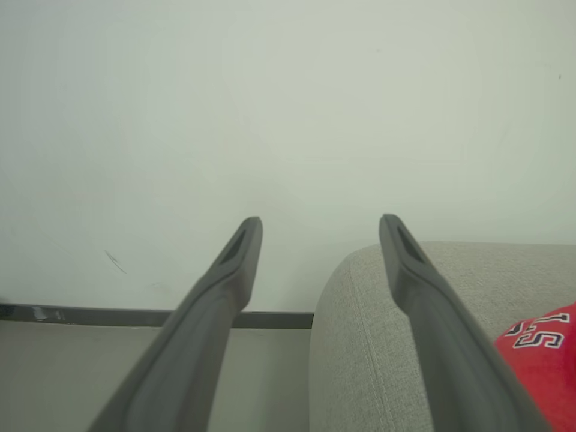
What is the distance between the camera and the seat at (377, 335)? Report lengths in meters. 0.28 meters
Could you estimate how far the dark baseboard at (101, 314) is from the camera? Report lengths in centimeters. 75 centimeters
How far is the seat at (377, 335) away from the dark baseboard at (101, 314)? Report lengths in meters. 0.74 meters
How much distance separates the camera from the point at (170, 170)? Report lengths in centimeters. 62 centimeters
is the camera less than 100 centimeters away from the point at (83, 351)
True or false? true
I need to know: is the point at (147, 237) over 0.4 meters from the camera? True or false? true
